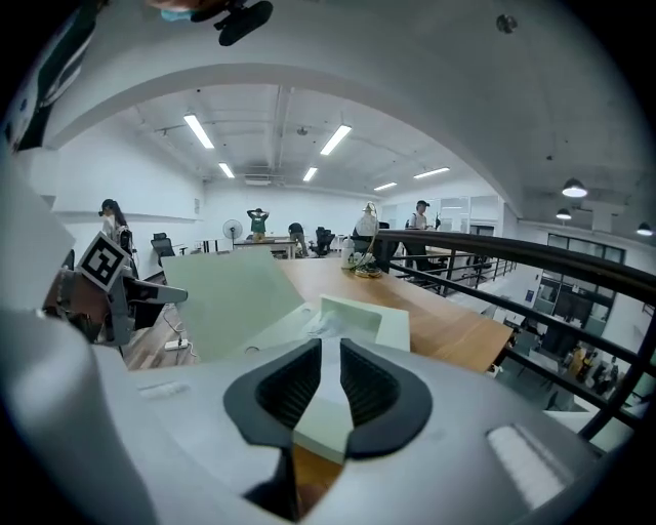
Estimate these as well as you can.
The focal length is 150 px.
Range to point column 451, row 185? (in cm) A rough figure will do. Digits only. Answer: 407
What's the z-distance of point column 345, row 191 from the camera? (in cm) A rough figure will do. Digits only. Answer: 603
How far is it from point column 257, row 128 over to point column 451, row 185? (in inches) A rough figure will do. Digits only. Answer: 236
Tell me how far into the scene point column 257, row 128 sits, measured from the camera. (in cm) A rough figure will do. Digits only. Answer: 281
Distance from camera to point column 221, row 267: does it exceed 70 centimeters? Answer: no
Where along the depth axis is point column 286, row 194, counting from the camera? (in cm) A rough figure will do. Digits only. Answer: 553
